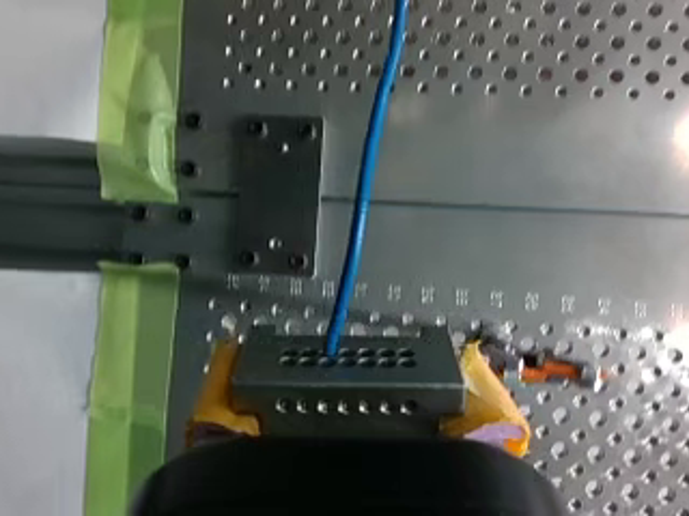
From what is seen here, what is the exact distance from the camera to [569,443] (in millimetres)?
373

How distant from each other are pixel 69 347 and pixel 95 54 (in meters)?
0.186

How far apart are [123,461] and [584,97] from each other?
0.354 m

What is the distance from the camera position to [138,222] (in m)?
0.408

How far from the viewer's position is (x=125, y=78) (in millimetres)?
411

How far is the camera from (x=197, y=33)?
1.347 ft

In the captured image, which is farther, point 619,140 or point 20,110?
point 20,110

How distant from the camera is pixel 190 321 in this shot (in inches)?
15.76

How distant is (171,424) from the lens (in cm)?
39.8

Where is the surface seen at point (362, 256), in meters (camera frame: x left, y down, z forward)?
(-0.011, -0.001, 0.392)

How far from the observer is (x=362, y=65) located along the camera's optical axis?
1.304 feet

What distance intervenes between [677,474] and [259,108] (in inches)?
12.76

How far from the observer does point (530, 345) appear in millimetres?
378

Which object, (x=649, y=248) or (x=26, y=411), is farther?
(x=26, y=411)

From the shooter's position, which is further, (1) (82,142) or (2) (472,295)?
(1) (82,142)

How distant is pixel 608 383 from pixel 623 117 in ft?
0.506

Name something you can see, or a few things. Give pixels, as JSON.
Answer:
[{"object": "small grey metal connector block", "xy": [347, 377]}]

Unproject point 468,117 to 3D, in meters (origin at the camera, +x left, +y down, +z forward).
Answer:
(-0.074, -0.084, 0.389)
